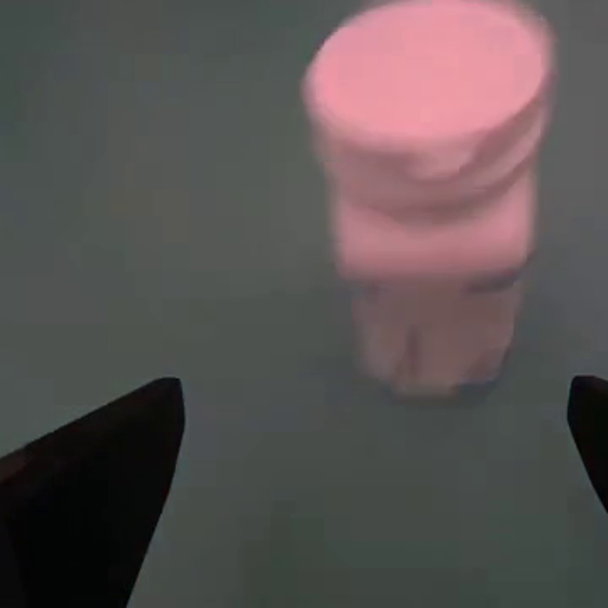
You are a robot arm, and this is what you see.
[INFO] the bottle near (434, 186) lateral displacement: Right 0.3 inches
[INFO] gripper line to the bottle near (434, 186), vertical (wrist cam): Up 1.7 inches
